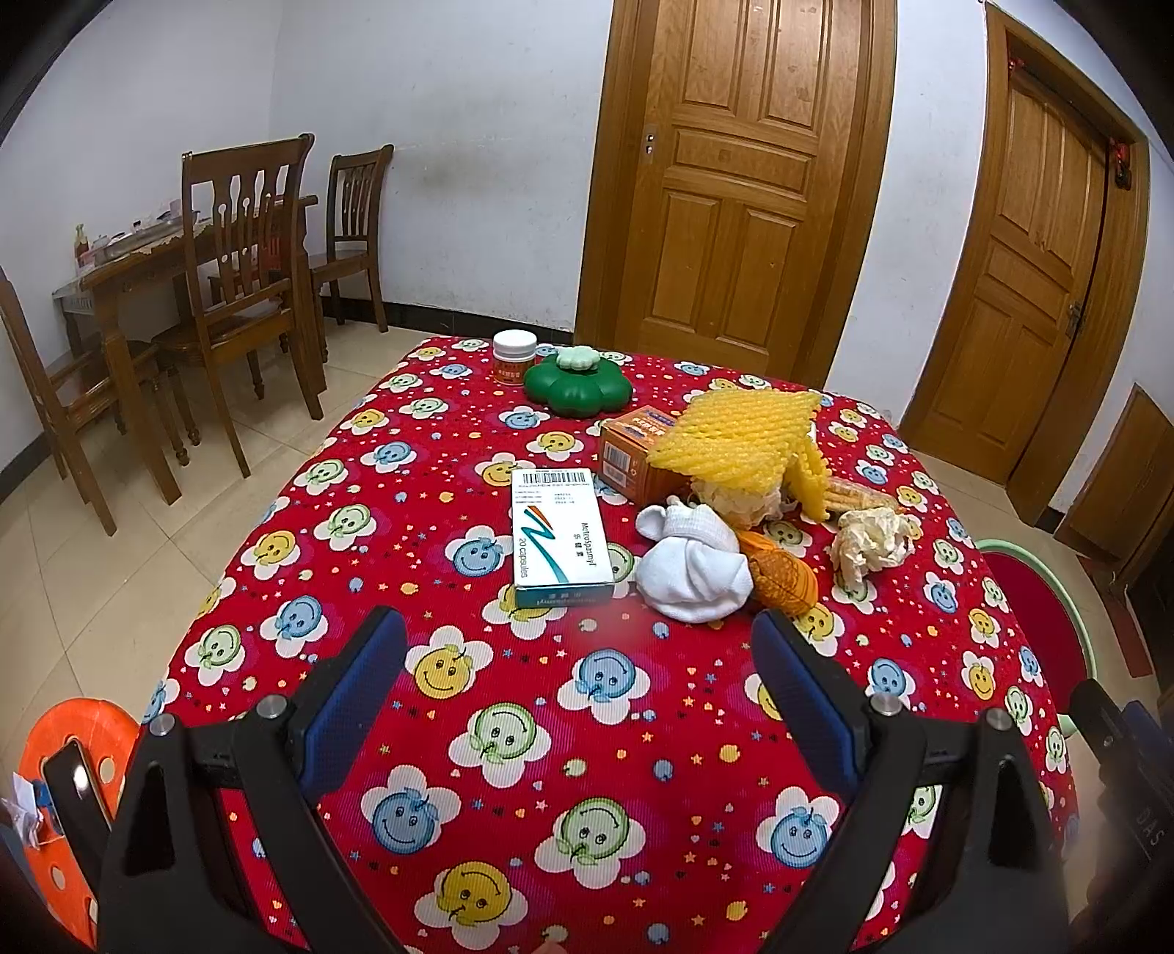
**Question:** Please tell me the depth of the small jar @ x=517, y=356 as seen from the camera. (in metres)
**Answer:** The small jar @ x=517, y=356 sits about 0.394 metres away.

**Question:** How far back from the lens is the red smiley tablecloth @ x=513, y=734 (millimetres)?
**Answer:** The red smiley tablecloth @ x=513, y=734 sits about 167 millimetres away.

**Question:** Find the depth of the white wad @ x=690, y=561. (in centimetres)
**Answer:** 21.2 centimetres from the camera.

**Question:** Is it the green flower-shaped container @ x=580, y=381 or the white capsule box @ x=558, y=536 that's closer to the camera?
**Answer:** The white capsule box.

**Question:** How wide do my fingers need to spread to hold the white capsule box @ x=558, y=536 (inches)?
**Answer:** The white capsule box @ x=558, y=536: about 1.9 inches.

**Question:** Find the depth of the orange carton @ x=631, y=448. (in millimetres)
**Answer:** Estimated at 272 millimetres.

